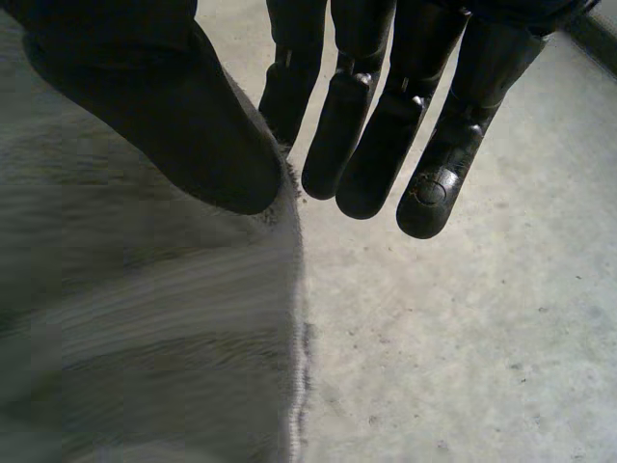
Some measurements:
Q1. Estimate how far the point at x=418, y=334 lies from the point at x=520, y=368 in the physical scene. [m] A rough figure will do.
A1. 0.17 meters

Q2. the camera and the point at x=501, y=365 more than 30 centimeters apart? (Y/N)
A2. Y

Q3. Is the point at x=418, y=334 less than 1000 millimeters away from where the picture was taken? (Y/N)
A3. Y

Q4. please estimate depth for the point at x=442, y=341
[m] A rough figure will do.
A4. 0.59 meters

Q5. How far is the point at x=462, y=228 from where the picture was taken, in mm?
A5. 716 millimeters

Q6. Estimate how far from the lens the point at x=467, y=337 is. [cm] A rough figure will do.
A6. 61 centimeters

